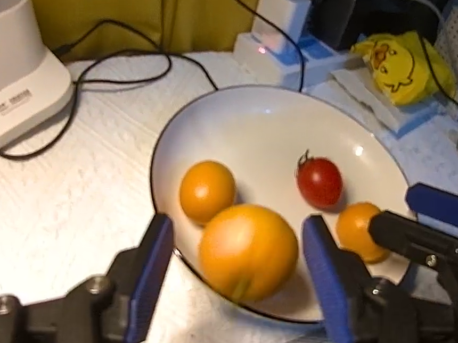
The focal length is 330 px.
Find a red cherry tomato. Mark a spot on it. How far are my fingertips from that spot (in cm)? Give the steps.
Where the fingertips would meet: at (235, 227), depth ≈ 13.1 cm
Red cherry tomato: at (318, 176), depth ≈ 20.0 cm
Forward = object depth - fingertip depth = 20.0 - 13.1 = 6.9 cm
Right of the fingertips ≈ 5.2 cm
Down from the fingertips ≈ -1.4 cm
Total distance = √(forward² + right² + down²) = √(6.9² + 5.2² + (-1.4)²) = 8.8 cm
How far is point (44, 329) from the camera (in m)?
0.06
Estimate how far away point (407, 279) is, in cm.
19.2
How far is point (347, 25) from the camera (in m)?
0.31
